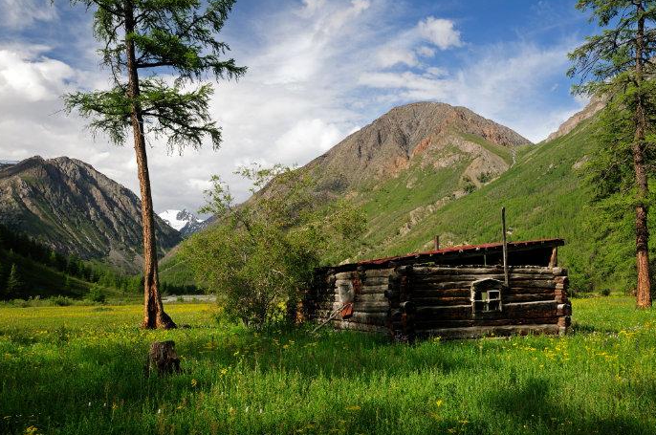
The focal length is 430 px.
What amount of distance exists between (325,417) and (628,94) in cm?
2351

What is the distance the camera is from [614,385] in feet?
21.7

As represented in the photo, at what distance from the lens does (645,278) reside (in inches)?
885

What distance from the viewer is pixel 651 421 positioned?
5.17 m

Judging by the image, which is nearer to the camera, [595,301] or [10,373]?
[10,373]

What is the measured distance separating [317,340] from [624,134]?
70.0 feet

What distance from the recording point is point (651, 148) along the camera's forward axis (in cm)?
2274

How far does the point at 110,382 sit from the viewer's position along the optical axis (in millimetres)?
6715

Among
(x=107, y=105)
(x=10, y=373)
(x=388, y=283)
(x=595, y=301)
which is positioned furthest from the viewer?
(x=595, y=301)

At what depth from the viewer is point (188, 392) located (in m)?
6.36

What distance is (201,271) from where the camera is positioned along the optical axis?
51.9 ft

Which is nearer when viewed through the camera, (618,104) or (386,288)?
(386,288)

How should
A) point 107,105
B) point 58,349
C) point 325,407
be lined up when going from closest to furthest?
point 325,407
point 58,349
point 107,105

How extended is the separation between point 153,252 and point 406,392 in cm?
1345

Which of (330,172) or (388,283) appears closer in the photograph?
(388,283)

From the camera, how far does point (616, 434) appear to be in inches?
195

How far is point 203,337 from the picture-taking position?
13612mm

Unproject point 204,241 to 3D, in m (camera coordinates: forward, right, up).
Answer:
(16.45, -4.69, -0.91)

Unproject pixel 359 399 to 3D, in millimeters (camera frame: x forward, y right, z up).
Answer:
(6024, 430, -2522)

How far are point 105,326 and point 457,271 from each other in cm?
1451

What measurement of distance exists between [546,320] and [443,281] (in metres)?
4.22

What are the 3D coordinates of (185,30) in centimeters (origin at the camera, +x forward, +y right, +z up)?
(1820, -595, 784)

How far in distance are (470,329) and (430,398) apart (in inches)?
331
